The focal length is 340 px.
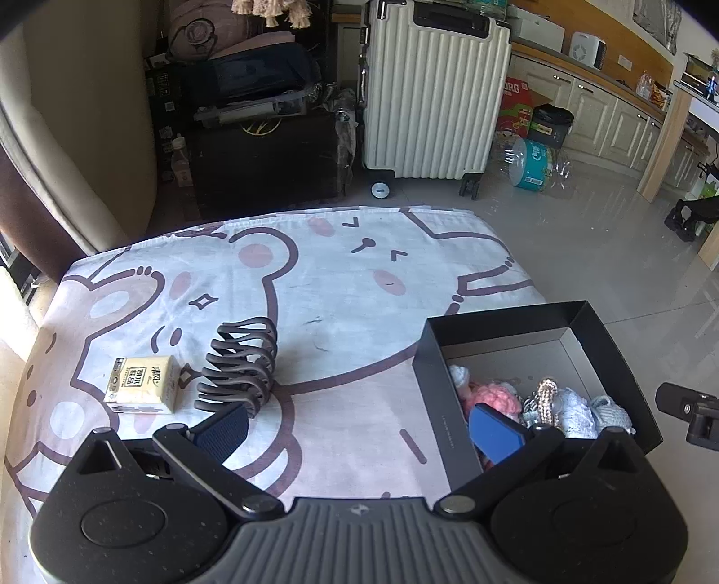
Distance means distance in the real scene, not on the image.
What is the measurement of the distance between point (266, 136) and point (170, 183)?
35.5 cm

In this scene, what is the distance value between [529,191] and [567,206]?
150 mm

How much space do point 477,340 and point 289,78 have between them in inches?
29.07

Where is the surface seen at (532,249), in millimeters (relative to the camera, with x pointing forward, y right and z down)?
(759, 441, -204)

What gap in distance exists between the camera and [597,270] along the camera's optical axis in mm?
738

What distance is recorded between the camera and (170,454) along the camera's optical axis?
0.237 ft

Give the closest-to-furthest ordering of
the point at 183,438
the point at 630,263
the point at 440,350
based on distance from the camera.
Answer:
1. the point at 183,438
2. the point at 440,350
3. the point at 630,263

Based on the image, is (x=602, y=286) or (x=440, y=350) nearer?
(x=440, y=350)

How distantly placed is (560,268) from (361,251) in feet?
1.91

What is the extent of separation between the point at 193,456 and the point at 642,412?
1.159ft

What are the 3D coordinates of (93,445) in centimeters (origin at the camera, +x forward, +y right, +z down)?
(6.7, -7.4, 3.2)

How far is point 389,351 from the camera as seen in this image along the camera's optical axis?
33.3cm

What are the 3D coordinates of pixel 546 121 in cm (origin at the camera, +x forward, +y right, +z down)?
(93.1, 69.8, -77.5)

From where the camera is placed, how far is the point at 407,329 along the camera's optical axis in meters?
0.35

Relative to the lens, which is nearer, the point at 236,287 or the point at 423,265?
the point at 236,287

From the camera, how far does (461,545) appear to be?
0.05 meters

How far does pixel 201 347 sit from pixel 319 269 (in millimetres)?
169

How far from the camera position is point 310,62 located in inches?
23.92

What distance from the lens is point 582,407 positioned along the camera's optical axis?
9.73 inches

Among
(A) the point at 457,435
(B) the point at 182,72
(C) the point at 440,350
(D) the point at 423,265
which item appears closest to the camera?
(A) the point at 457,435

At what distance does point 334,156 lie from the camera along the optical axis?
70.1 cm

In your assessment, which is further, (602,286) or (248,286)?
(602,286)

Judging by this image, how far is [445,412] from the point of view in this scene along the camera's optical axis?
250 mm
